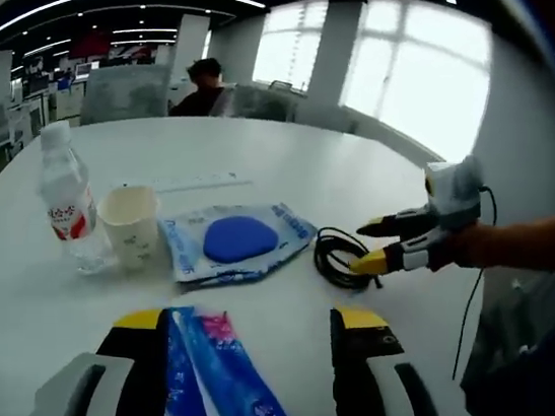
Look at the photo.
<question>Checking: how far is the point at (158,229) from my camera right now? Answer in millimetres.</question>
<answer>286 mm</answer>
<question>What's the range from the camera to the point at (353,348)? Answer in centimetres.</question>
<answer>6.9 cm</answer>
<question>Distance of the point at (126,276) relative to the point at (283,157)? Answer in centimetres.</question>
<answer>51.6 cm</answer>
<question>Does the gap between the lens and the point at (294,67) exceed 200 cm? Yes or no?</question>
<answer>yes</answer>
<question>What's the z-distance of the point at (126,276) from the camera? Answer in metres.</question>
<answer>0.209 m</answer>
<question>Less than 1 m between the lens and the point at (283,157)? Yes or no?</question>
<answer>yes</answer>
